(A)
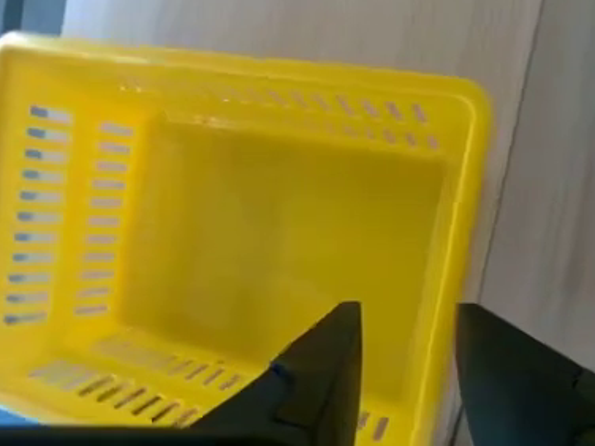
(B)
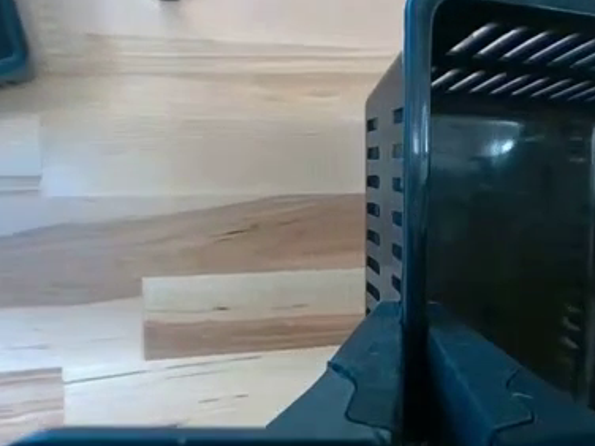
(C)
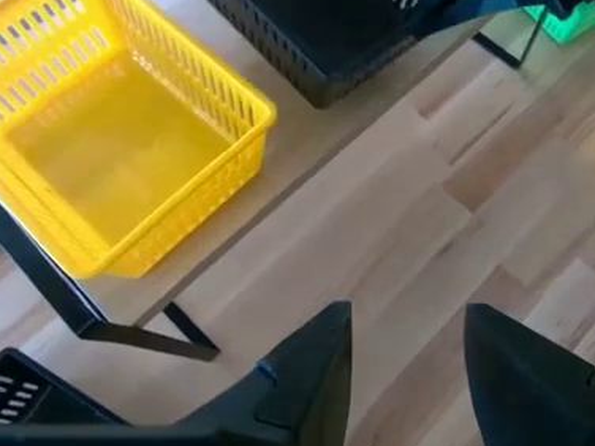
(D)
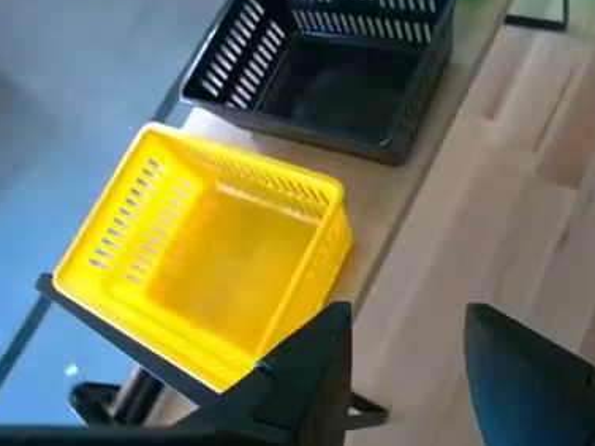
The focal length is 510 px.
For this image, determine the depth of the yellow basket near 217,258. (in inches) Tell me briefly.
Around 13.9 in.
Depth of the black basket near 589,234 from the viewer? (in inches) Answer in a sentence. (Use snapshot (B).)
It's 7.3 in away.
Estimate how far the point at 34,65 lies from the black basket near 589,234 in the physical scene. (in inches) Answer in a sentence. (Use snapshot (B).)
They're about 11.3 in apart.
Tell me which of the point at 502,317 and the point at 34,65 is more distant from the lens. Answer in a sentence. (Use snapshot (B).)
The point at 34,65 is the more distant one.
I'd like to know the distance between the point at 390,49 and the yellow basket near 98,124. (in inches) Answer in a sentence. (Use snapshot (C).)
My estimate is 6.9 in.
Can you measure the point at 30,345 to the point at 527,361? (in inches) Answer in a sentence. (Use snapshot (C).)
They're about 17.0 in apart.
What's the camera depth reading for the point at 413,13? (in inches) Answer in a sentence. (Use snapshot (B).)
The depth is 4.0 in.
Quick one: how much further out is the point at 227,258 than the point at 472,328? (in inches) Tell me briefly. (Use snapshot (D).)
10.2 in farther.
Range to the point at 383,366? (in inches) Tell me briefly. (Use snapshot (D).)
Maybe 16.3 in.
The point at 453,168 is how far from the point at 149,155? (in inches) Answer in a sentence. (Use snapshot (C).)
They're about 10.4 in apart.
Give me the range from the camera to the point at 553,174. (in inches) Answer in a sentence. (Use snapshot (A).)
It's about 11.3 in away.
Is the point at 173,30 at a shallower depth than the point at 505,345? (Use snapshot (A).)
No
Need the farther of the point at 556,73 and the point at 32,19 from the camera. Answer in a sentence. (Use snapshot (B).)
The point at 32,19 lies farther out.
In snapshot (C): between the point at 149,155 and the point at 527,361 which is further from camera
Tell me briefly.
the point at 149,155
